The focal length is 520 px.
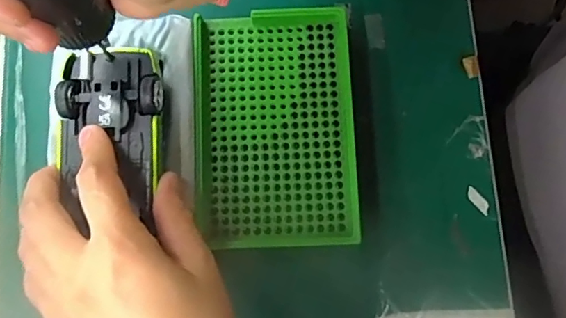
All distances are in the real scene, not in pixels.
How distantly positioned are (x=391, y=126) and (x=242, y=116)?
0.305ft

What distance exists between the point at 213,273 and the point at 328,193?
0.091 meters

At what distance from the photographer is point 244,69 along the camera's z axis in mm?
314

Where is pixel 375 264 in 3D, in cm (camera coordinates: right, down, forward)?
(5.4, 6.1, 31.1)

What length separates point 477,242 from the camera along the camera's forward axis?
12.27 inches

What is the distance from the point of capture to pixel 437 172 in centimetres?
31.8

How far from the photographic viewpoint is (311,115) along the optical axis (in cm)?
30.9

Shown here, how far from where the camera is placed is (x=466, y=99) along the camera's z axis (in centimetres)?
32.4

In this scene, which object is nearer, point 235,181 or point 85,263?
point 85,263

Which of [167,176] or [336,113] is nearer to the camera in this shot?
[167,176]

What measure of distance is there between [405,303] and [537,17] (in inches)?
14.44

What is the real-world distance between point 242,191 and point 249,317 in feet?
0.289

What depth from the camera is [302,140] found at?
30.7 cm

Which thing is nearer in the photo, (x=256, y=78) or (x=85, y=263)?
(x=85, y=263)

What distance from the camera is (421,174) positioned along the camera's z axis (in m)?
0.319

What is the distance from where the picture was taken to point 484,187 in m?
0.315

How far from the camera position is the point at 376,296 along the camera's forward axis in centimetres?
31.0

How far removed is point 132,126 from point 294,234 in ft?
0.354

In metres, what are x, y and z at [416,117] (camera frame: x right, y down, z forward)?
(0.083, -0.026, 0.325)

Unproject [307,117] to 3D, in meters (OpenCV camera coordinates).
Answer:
(0.015, -0.025, 0.309)

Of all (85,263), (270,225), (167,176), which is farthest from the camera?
(270,225)

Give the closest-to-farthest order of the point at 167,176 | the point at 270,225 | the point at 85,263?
the point at 85,263
the point at 167,176
the point at 270,225

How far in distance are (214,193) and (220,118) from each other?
4.5 cm
